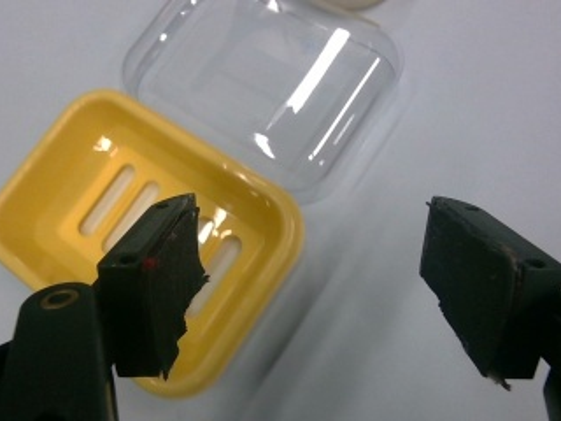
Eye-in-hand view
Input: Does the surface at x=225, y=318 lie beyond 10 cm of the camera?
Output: yes
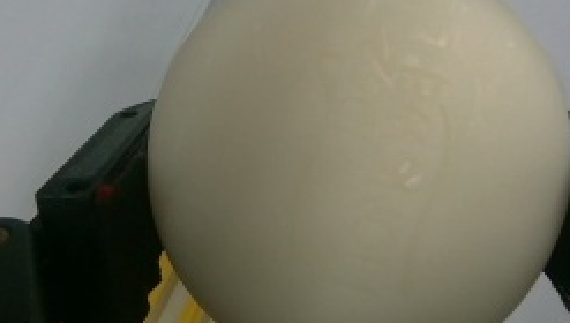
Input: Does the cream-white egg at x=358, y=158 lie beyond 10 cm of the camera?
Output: no
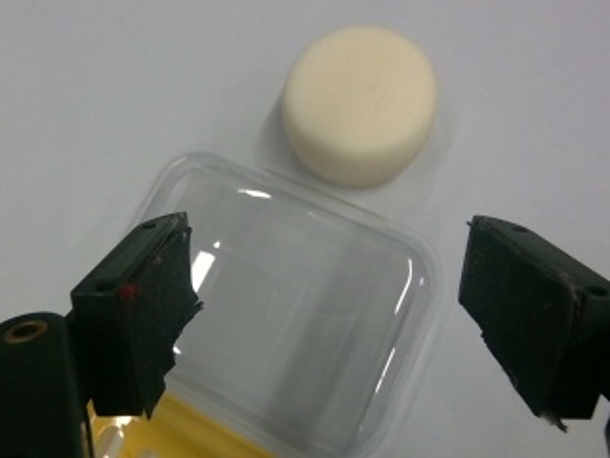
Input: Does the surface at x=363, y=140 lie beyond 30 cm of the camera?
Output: no
